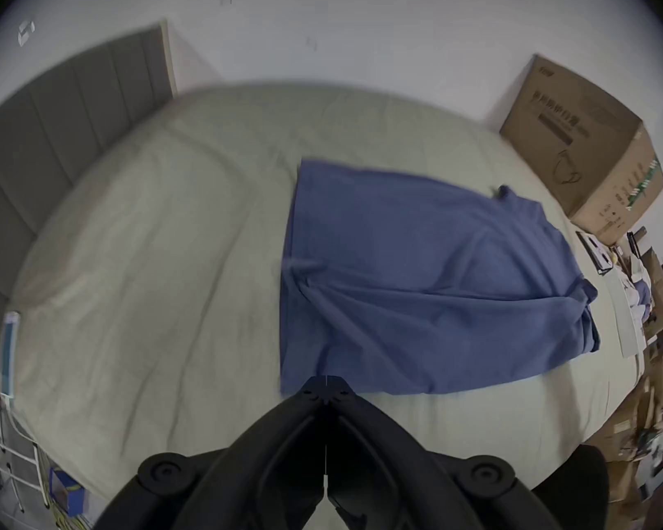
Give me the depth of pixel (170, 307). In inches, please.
About 8.5 inches from the camera.
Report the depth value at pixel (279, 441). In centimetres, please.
Pixel (279, 441) sits about 5.4 centimetres away.
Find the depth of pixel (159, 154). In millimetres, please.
Pixel (159, 154) sits about 379 millimetres away.
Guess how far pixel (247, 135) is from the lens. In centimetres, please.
Roughly 42.4 centimetres from the viewpoint.
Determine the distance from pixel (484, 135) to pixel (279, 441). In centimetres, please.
Looks like 103.4 centimetres.
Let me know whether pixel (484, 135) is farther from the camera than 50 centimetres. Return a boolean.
true
